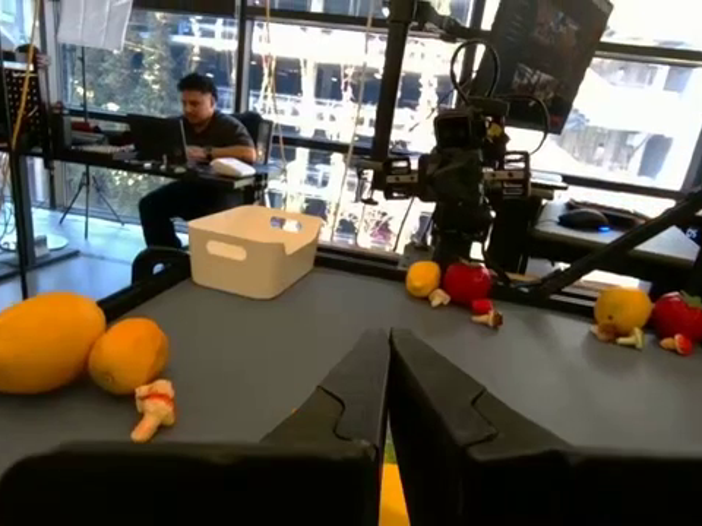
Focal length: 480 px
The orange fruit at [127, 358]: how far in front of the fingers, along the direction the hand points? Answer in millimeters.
Around 234 millimeters
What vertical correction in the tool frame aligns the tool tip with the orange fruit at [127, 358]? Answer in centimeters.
Down 14.3 centimeters
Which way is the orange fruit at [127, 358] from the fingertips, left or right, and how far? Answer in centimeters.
Left 18.6 centimeters
